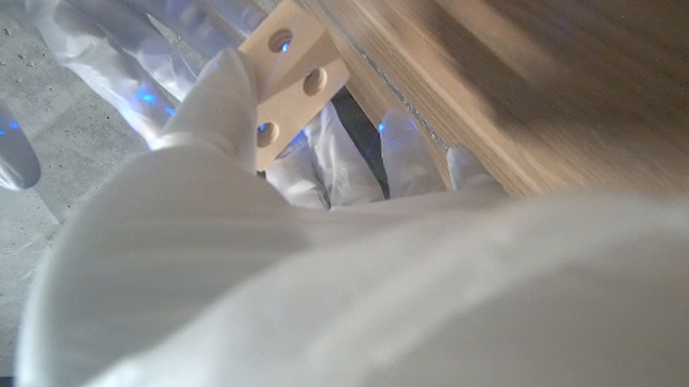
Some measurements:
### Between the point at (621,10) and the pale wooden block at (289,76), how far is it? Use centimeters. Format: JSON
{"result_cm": 11.6}

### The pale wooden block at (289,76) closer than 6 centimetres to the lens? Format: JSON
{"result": false}

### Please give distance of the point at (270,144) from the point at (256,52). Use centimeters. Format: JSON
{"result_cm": 3.5}

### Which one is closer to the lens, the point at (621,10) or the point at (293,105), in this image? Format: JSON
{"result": "point at (621,10)"}

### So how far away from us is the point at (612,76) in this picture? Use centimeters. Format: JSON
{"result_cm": 11.2}

